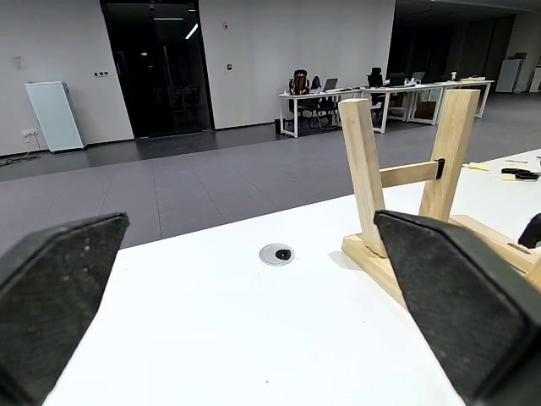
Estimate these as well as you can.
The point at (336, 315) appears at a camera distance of 0.30 m.
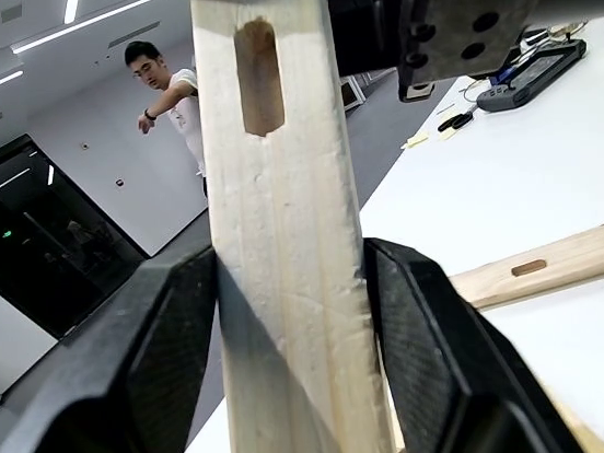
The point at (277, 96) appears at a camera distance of 0.10 m.
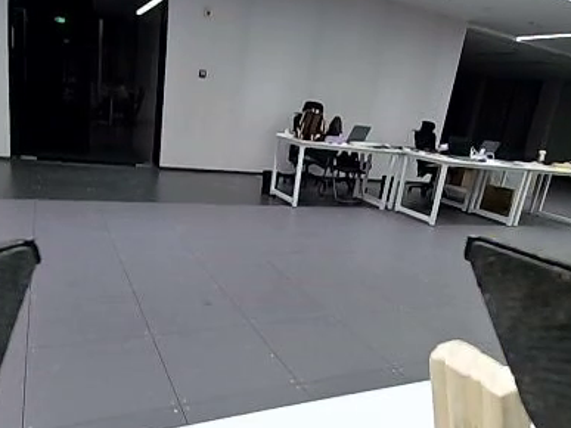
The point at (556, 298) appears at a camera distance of 0.07 m.
